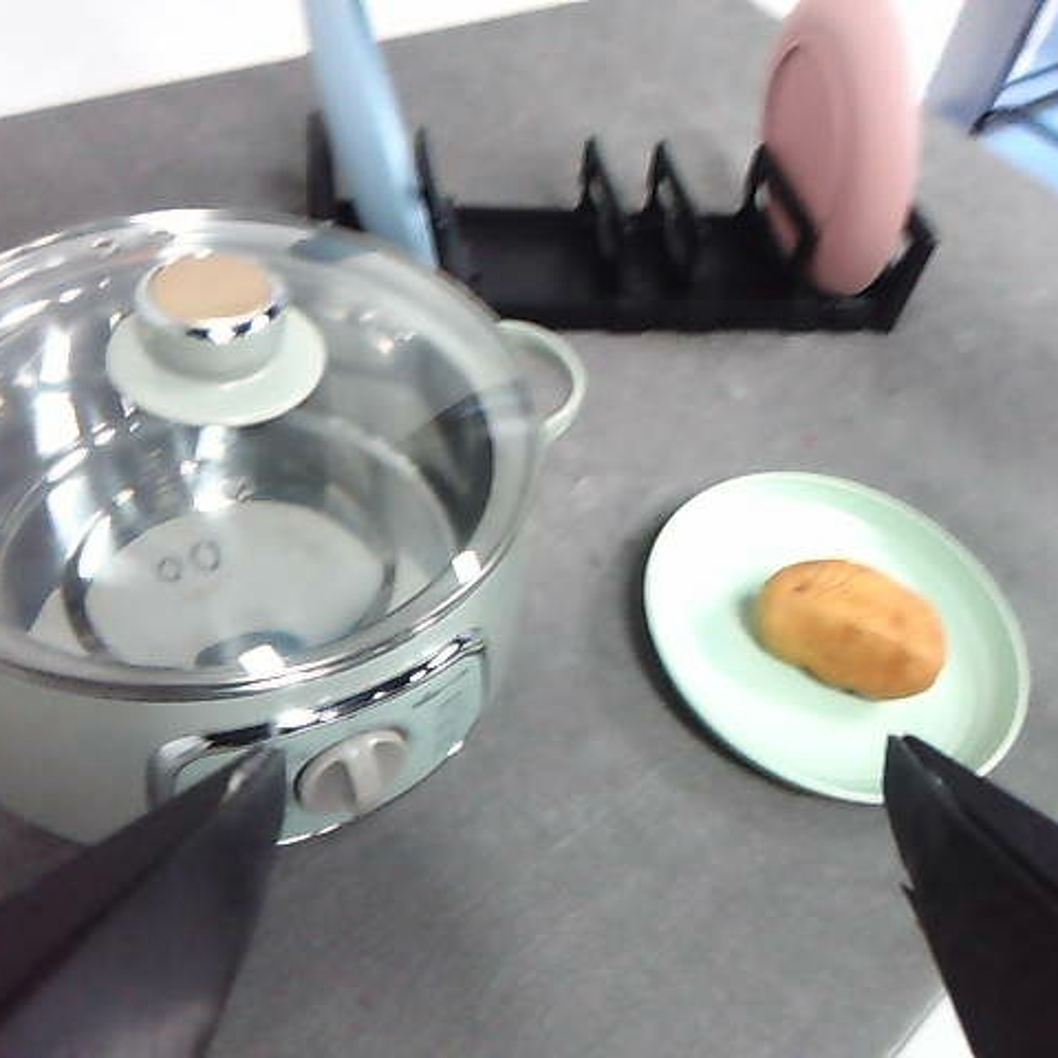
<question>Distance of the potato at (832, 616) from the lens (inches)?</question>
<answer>The potato at (832, 616) sits about 19.2 inches away.</answer>
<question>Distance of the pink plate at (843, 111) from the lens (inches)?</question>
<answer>The pink plate at (843, 111) sits about 23.2 inches away.</answer>
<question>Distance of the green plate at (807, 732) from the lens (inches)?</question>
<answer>The green plate at (807, 732) sits about 19.6 inches away.</answer>
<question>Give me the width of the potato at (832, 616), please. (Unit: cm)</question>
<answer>Roughly 6.1 centimeters.</answer>
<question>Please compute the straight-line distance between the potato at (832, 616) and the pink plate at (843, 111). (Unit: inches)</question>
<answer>12.0 inches or so.</answer>
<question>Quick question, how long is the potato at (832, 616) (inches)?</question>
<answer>3.6 inches end to end.</answer>
